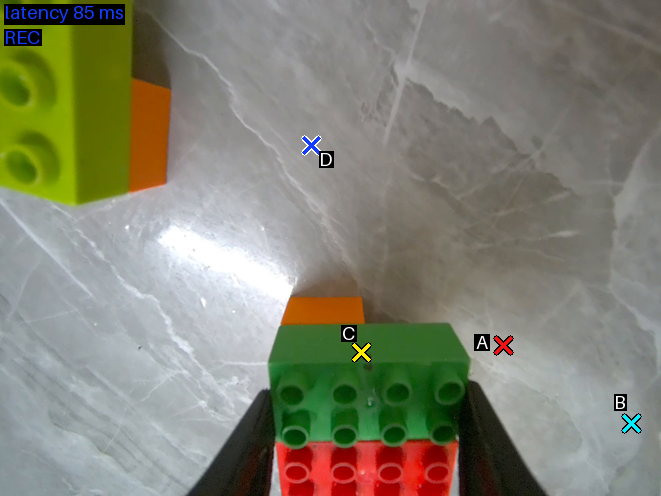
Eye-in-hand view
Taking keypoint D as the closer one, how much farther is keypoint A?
by 2.4 centimetres

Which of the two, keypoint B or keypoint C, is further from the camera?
Keypoint B, I'd say.

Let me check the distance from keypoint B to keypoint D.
roughly 20.8 centimetres

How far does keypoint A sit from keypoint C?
I'd say 8.2 centimetres.

